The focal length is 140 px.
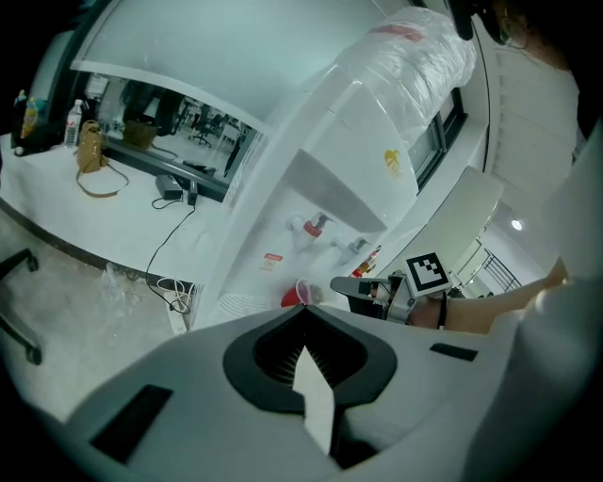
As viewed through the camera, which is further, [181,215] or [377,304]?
[181,215]

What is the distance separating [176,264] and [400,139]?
0.74 m

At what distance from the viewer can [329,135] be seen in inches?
4.92

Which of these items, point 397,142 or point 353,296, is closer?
point 397,142

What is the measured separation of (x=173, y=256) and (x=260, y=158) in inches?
22.08

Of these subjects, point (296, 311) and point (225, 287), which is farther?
point (225, 287)

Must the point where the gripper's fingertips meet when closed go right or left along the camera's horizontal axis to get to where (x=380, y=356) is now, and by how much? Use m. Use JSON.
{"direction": "right", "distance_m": 0.023}

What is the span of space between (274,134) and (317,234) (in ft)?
0.41

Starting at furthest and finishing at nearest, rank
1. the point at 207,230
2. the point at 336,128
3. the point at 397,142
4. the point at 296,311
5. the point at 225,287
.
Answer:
1. the point at 207,230
2. the point at 225,287
3. the point at 397,142
4. the point at 336,128
5. the point at 296,311

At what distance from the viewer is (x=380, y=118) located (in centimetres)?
12.4

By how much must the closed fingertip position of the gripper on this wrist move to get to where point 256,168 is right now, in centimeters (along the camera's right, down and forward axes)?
(-5.3, -12.4, 1.9)

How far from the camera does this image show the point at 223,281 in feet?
0.66

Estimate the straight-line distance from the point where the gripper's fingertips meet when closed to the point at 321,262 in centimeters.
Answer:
20.6

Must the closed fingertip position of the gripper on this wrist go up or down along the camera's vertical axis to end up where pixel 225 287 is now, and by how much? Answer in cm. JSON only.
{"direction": "down", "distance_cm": 4.1}

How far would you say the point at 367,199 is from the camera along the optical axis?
0.643ft

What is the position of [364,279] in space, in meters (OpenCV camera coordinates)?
(0.103, 0.067, 0.221)

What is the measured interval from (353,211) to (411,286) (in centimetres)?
14.7

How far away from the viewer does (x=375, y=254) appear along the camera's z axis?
1.14m

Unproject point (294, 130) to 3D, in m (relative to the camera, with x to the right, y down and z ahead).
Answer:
(-0.007, -0.102, 0.114)

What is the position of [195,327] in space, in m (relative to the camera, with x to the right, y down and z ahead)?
(-0.269, 0.223, 0.276)

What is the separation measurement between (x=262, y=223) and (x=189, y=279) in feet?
1.92

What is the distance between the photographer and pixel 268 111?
0.54 metres

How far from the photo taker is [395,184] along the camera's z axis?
0.20 metres

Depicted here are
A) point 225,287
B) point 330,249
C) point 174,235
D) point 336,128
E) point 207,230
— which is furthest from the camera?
point 207,230

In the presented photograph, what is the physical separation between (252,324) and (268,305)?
0.26 metres

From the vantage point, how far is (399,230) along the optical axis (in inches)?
49.41

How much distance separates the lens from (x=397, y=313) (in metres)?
0.16
